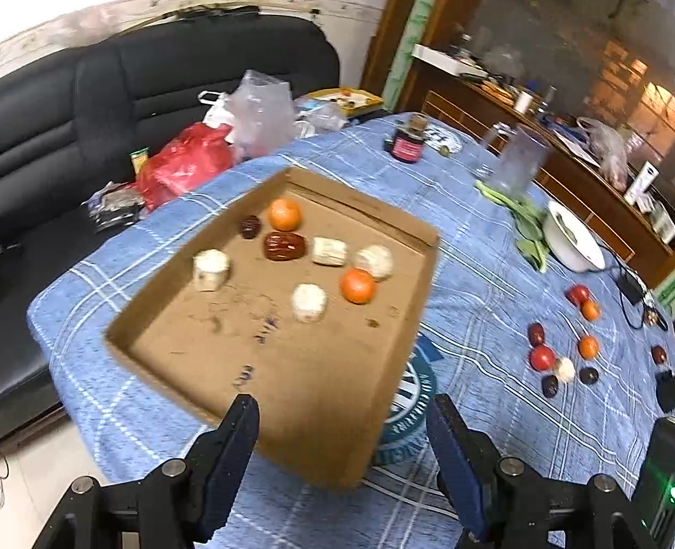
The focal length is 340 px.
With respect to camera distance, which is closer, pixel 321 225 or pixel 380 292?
pixel 380 292

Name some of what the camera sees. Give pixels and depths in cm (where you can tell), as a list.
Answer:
- shallow cardboard tray (323, 381): 25.8 cm
- white bowl (577, 245)
- dark jar (408, 147): 54.4 cm
- clear cup (517, 163)
- black sofa (18, 152)
- blue checked tablecloth (498, 283): 40.6 cm

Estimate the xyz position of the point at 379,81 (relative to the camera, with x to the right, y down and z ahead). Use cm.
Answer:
(20.1, -96.1, 145.7)

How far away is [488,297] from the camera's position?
0.381 metres

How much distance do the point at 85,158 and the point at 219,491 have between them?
3.501 ft

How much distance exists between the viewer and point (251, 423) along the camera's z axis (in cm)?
10.4

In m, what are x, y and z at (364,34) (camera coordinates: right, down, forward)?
(0.130, -1.254, 1.409)

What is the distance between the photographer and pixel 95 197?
0.759 metres

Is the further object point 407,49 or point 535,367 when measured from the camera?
point 407,49

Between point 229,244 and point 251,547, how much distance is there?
275 mm

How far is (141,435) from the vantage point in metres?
0.190

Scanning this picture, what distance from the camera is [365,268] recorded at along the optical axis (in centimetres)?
33.0

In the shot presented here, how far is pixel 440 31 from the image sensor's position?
106.4 cm

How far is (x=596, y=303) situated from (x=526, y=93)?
0.873 m

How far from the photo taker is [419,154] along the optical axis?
56.1 centimetres

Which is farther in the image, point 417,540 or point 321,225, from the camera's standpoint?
point 321,225

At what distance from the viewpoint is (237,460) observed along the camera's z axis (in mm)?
87

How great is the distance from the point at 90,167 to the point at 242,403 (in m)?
1.033
